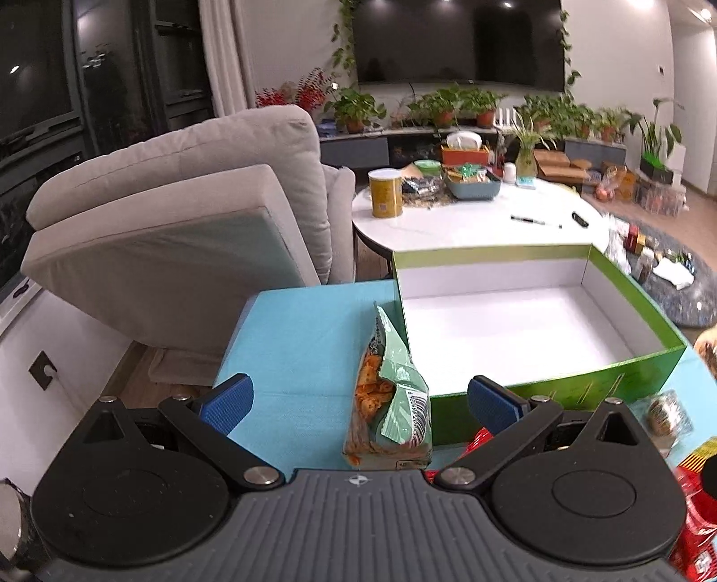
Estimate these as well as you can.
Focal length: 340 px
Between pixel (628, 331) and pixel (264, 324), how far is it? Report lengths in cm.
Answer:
43.0cm
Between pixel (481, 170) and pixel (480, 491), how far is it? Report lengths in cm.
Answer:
106.7cm
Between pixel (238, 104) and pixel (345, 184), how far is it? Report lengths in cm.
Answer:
148.5cm
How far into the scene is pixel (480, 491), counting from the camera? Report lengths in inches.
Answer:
2.3in
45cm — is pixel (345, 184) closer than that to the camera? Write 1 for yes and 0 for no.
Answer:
0
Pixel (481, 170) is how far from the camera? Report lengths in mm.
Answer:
957mm
